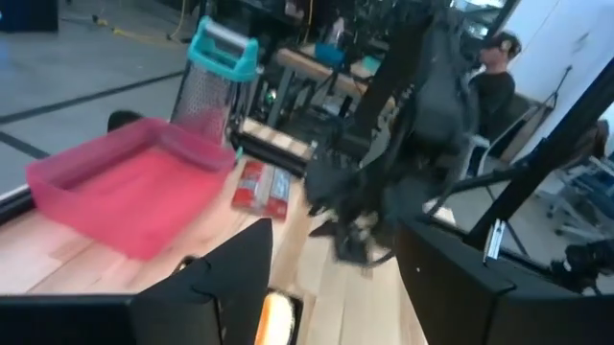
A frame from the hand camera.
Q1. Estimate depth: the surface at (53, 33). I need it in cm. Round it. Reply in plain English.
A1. Relative to the camera, the surface at (53, 33) sits at a depth of 308cm.

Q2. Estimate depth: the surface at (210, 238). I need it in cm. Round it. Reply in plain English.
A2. Relative to the camera, the surface at (210, 238) sits at a depth of 49cm.

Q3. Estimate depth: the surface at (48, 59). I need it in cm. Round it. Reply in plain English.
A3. Relative to the camera, the surface at (48, 59) sits at a depth of 260cm.

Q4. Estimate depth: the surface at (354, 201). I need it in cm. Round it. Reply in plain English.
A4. Relative to the camera, the surface at (354, 201) sits at a depth of 39cm.

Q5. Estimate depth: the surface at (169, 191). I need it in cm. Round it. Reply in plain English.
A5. Relative to the camera, the surface at (169, 191) sits at a depth of 54cm.

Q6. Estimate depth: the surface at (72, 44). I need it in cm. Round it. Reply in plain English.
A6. Relative to the camera, the surface at (72, 44) sits at a depth of 302cm.

